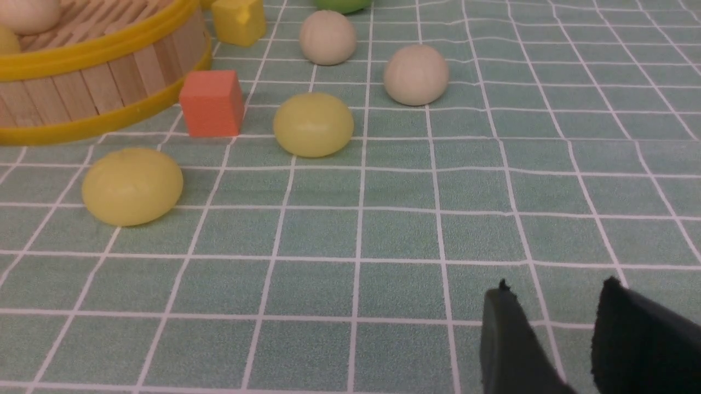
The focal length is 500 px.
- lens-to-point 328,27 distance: 42.6cm
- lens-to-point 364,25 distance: 49.7cm
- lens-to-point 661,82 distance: 41.2cm
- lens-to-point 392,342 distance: 24.3cm
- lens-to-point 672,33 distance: 47.6cm
